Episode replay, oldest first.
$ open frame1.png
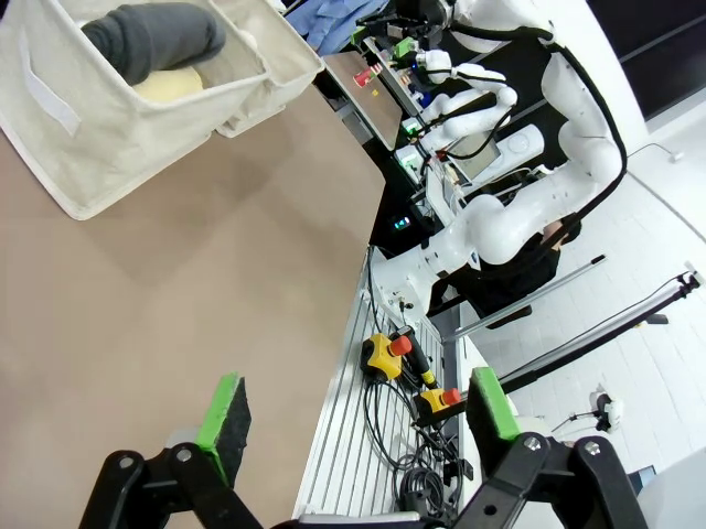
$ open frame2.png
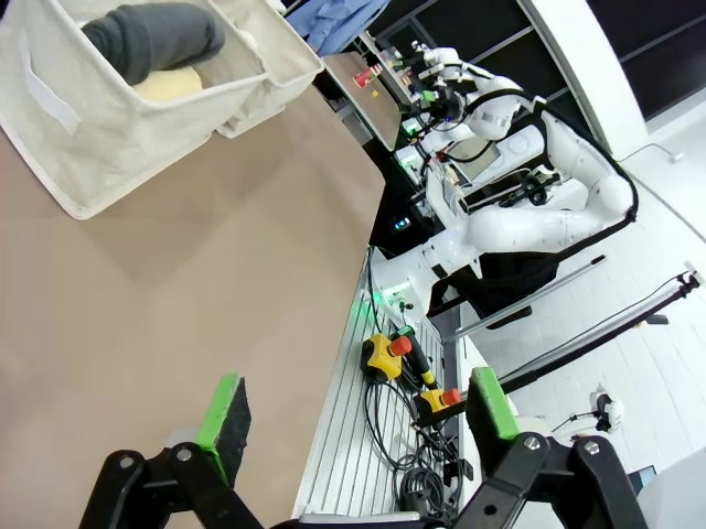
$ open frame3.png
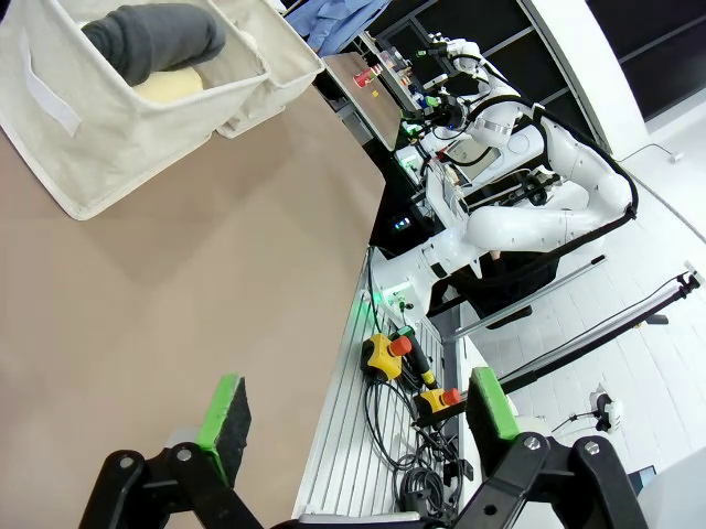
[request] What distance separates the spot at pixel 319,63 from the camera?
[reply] ~72.6cm
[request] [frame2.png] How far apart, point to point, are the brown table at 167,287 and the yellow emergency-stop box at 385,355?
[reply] ~56.4cm
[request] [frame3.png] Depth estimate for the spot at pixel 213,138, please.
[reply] ~53.3cm
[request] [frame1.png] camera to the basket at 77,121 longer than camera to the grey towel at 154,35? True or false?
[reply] false
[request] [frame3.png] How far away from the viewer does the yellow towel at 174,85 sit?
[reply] ~38.5cm
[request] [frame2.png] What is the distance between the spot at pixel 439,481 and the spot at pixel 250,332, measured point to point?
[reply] ~63.4cm
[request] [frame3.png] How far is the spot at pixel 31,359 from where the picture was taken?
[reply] ~21.5cm
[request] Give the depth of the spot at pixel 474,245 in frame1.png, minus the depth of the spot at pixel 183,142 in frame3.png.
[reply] 56.2cm
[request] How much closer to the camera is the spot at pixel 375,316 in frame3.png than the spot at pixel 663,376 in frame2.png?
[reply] 70.1cm
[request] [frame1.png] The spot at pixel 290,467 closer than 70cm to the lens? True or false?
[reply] true
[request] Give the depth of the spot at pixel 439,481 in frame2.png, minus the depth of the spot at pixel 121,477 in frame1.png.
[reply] 72.1cm
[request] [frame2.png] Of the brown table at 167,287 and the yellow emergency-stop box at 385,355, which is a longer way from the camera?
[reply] the yellow emergency-stop box
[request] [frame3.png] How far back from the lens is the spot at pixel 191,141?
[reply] ~41.2cm
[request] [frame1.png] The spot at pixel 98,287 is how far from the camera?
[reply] ~29.2cm
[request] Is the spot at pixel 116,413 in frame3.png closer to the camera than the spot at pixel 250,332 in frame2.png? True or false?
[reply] true
